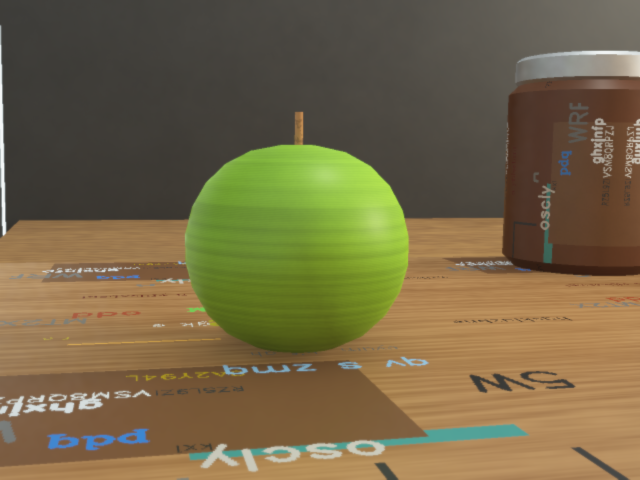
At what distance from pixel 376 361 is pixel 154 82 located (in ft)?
1.90

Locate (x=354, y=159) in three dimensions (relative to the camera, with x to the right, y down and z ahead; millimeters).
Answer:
(10, -24, 235)

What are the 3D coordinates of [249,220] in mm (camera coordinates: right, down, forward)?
(-19, -5, 214)

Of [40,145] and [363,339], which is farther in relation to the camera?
[40,145]

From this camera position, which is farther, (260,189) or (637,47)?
(637,47)

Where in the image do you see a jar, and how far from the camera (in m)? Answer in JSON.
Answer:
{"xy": [574, 164], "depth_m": 0.410}

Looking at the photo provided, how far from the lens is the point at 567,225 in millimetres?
414

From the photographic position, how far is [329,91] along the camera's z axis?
0.80 meters

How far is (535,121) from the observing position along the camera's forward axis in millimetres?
422

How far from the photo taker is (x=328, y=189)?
21.6cm

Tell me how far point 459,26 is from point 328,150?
65.0 cm

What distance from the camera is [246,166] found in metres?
0.23

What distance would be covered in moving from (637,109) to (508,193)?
0.269 feet

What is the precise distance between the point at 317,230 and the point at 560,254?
243mm

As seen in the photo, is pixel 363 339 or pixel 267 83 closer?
pixel 363 339

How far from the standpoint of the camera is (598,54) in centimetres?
40.4

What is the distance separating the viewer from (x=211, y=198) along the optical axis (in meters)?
0.23

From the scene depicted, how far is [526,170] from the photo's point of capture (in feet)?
1.41
